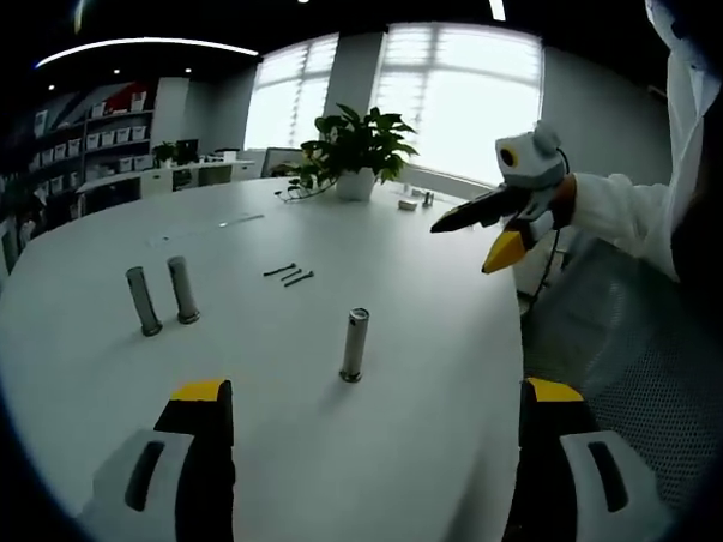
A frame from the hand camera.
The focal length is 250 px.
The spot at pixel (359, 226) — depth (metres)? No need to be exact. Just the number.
0.6
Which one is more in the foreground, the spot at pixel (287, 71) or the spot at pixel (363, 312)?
spot at pixel (363, 312)
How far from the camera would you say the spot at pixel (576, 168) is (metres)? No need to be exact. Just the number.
1.6
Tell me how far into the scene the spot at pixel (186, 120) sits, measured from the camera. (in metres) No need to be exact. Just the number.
3.5
